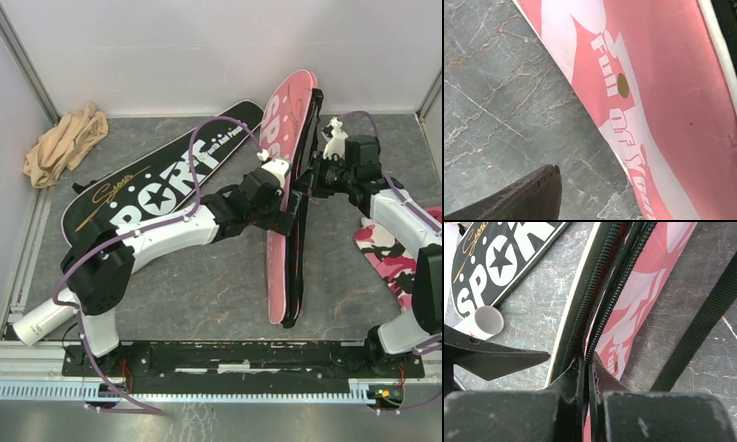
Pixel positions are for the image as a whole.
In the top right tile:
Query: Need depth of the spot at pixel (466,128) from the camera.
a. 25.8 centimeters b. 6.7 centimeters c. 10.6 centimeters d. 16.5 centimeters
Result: a.
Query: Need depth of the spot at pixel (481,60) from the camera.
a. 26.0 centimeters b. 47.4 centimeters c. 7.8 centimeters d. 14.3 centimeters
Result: a.
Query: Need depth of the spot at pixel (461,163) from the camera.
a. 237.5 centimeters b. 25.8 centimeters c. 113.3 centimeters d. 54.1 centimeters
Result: b.
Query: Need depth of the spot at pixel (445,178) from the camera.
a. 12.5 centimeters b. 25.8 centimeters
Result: b.
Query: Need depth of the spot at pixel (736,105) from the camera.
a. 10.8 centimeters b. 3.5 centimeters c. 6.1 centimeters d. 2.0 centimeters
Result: a.
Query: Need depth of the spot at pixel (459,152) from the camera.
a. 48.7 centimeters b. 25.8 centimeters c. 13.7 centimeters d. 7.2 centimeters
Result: b.
